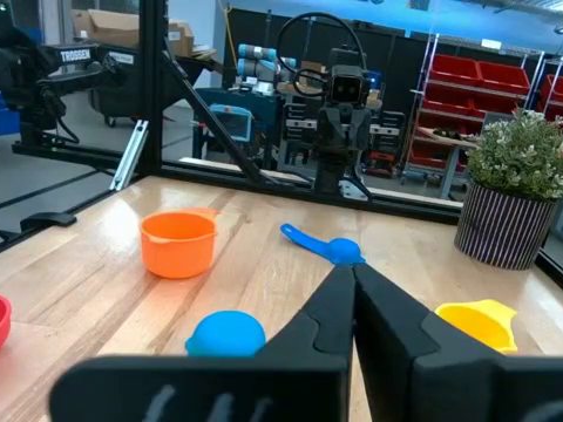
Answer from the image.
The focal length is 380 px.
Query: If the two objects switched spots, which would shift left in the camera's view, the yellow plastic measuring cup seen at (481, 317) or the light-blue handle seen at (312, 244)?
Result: the yellow plastic measuring cup
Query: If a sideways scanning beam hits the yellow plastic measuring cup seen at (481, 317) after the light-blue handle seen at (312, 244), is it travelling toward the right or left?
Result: right
